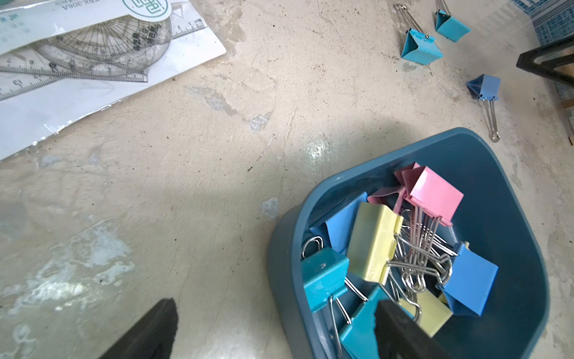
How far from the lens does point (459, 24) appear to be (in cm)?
36.4

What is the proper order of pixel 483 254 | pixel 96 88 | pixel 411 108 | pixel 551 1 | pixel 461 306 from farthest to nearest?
pixel 551 1, pixel 411 108, pixel 483 254, pixel 461 306, pixel 96 88

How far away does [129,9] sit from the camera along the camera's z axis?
167 mm

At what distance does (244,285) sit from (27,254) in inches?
4.58

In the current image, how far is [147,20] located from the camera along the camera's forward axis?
0.171 meters

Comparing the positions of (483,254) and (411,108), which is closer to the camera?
(483,254)

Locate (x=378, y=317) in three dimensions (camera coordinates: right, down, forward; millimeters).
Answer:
(34, 49, 94)

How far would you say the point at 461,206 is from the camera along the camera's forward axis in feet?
0.834

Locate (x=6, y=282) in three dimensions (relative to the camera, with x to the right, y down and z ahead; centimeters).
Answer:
(-13.8, 4.7, 11.6)

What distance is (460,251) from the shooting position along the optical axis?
215mm

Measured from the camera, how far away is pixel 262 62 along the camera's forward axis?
0.696ft

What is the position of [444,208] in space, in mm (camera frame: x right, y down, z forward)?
(136, 23, 212)

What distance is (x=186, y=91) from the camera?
176mm

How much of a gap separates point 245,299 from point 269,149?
103mm

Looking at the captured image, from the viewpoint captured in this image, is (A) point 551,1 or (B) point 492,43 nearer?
(B) point 492,43

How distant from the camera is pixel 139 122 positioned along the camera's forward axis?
0.516ft

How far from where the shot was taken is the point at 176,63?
17.6 centimetres

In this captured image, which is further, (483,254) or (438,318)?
(483,254)

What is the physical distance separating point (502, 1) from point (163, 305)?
822 millimetres

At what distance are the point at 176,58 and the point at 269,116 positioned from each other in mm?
80

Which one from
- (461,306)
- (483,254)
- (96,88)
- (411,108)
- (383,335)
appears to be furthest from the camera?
(411,108)

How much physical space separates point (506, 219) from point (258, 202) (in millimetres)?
229

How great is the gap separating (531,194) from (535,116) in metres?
0.181
